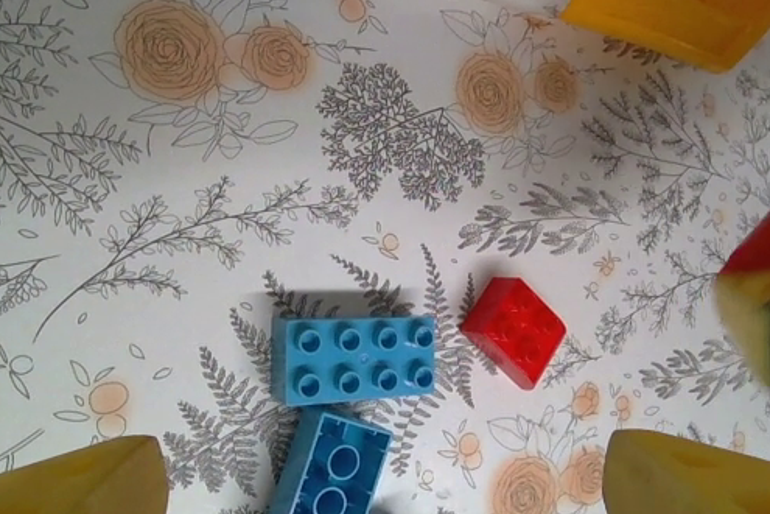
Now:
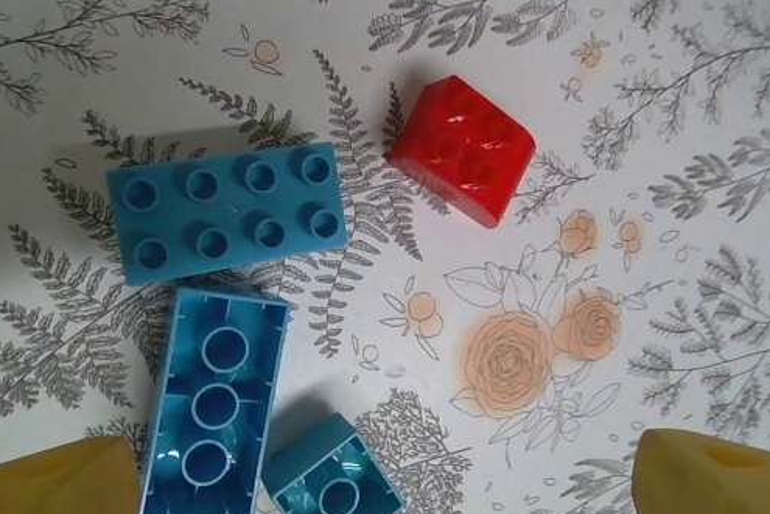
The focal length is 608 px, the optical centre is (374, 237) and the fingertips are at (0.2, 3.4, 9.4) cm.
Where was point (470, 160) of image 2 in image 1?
[524, 340]
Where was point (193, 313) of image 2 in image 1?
[328, 432]
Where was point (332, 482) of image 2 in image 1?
out of view
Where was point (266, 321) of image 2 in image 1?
[371, 444]
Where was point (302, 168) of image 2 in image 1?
[415, 335]
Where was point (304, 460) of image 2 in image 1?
out of view
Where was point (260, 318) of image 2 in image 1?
[366, 441]
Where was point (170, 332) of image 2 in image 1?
[306, 443]
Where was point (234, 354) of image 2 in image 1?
[348, 466]
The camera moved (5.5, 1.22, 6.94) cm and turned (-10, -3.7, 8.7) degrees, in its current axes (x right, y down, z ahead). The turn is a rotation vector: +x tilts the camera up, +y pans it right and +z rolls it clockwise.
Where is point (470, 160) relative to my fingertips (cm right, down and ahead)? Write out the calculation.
Match in image 1: (524, 340)
Lens distortion: small
With the camera's turn undone = (524, 340) rotated by (10, 3.7, -8.7) degrees = (570, 207)
Shift in x = 570 - 470 = 100 px
Pixels from centre = 570 - 374 = 196 px
Depth = (focal length * move right - pixels from centre * move ahead) / shift = (608 * 5.5 - 196 * 6.94) / 100 = (3344 - 1360.24) / 100 = 1983.76 / 100 = 19.8 cm
Right of the camera = (x - centre x) * depth / focal length = (470 - 374) * 19.8 / 608 = 3.1 cm
Down from the camera = (y - centre y) * depth / focal length = (160 - 237) * 19.8 / 608 = -2.5 cm
From the fingertips = (right, down, depth) - fingertips = (3.1, -2.5, 19.8) - (0.2, 3.4, 9.4) = (2.9, -5.9, 10.4) cm
Is that point where the fingertips would close? no
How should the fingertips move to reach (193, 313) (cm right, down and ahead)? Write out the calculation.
Match in image 1: (328, 432)
Lens distortion: small
With the camera's turn undone = (328, 432) rotated by (10, 3.7, -8.7) degrees = (389, 322)
Shift in x = 389 - 193 = 196 px
Pixels from centre = 389 - 374 = 15 px
Depth = (focal length * move right - pixels from centre * move ahead) / shift = (608 * 5.5 - 15 * 6.94) / 196 = (3344 - 104.1) / 196 = 3239.9 / 196 = 16.5 cm
Right of the camera = (x - centre x) * depth / focal length = (193 - 374) * 16.5 / 608 = -4.9 cm
Down from the camera = (y - centre y) * depth / focal length = (313 - 237) * 16.5 / 608 = 2.1 cm
From the fingertips = (right, down, depth) - fingertips = (-4.9, 2.1, 16.5) - (0.2, 3.4, 9.4) = (-5.1, -1.3, 7.1) cm
Is that point where the fingertips would close? no
